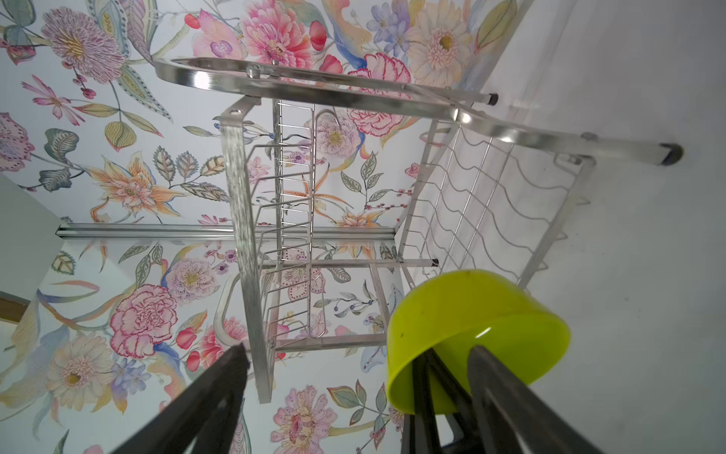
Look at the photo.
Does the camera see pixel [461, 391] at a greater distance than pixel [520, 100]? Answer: no
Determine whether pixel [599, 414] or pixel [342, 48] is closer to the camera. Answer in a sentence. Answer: Of the two, pixel [599, 414] and pixel [342, 48], the one nearest the camera is pixel [599, 414].
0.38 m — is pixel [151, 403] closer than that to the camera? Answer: no
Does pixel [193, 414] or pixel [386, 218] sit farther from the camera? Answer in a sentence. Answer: Looking at pixel [193, 414] and pixel [386, 218], the one further back is pixel [386, 218].
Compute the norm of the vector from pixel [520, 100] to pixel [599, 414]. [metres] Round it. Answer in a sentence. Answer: The direct distance between pixel [520, 100] and pixel [599, 414] works out to 0.34 m.
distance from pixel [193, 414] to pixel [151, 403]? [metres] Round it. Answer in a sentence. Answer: The distance of pixel [193, 414] from pixel [151, 403] is about 0.73 m.
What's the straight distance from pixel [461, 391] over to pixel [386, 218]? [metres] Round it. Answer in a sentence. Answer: Pixel [461, 391] and pixel [386, 218] are 0.64 m apart.
